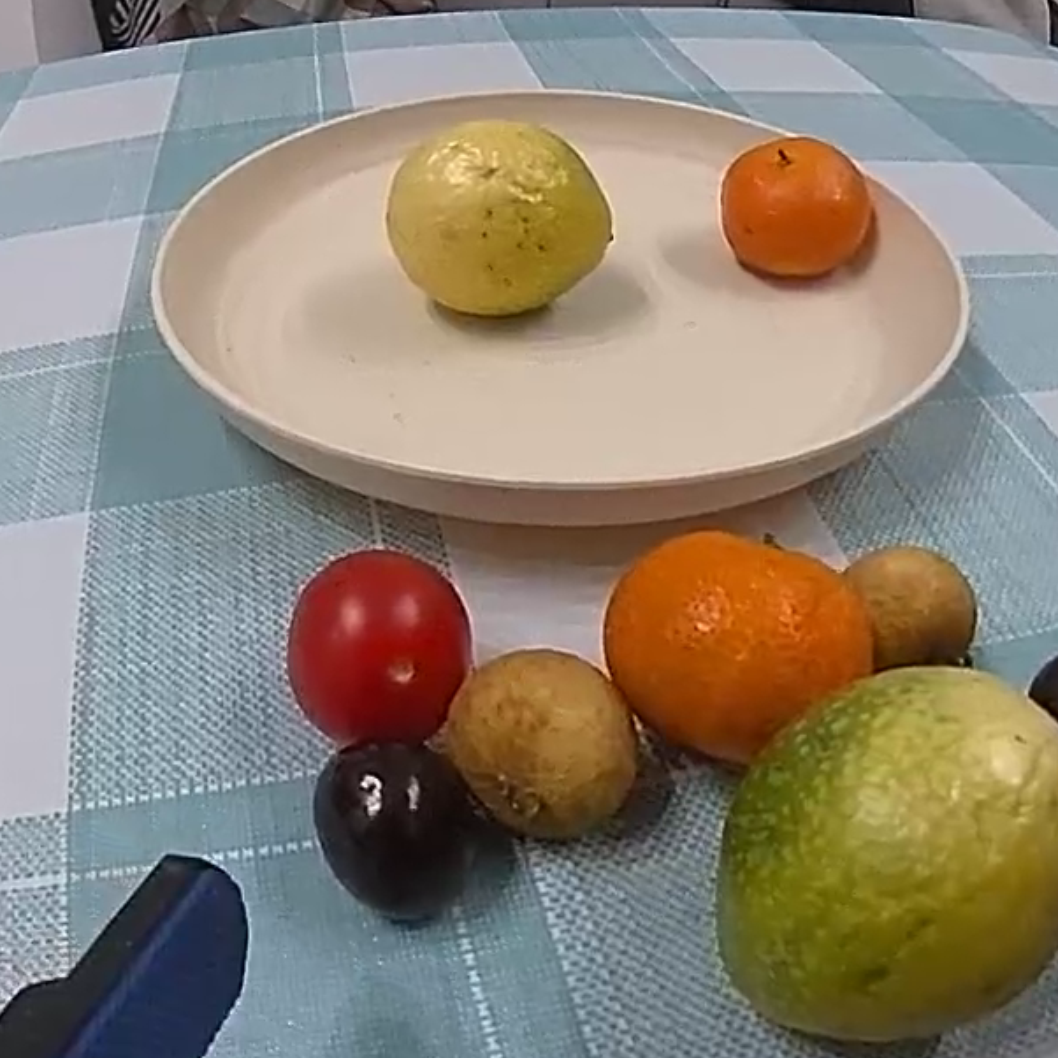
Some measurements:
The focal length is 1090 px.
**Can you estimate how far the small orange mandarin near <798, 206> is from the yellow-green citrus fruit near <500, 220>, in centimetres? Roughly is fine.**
8 cm

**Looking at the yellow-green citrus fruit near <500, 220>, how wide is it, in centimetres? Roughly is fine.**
5 cm

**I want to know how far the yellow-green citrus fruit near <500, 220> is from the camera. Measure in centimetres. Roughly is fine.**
23 cm

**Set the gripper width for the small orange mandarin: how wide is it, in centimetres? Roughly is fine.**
4 cm

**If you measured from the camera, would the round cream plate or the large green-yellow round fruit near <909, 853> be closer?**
the large green-yellow round fruit

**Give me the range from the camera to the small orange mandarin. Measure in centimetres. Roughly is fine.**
27 cm

